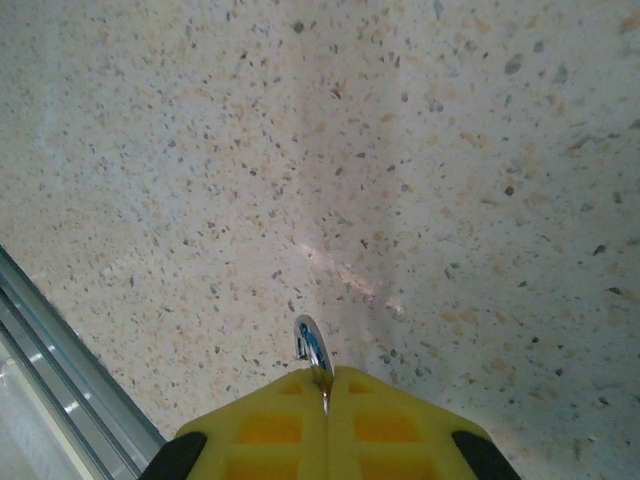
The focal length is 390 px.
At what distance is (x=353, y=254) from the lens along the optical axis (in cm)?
11.6

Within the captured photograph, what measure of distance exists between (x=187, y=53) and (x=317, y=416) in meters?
0.135

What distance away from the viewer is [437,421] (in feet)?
0.217

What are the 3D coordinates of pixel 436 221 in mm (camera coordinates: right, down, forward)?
(30, -6, 100)

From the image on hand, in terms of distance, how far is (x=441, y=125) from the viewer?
0.097 metres

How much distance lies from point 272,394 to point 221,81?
0.353 feet

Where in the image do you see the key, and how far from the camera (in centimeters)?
(312,352), 9.0 centimeters

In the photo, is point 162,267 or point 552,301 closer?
point 552,301

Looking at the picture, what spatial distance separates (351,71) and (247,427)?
92 mm

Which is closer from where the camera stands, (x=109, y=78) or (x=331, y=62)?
(x=331, y=62)

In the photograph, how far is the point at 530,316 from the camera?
91mm

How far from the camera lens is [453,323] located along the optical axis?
0.333 feet

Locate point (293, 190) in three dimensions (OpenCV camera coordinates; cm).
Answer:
(-0.9, -1.7, 12.5)

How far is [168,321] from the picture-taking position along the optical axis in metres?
0.174

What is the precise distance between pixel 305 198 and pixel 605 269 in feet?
0.260

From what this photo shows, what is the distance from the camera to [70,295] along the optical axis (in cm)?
22.7

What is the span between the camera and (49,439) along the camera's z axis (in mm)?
276

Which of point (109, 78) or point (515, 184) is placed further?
point (109, 78)
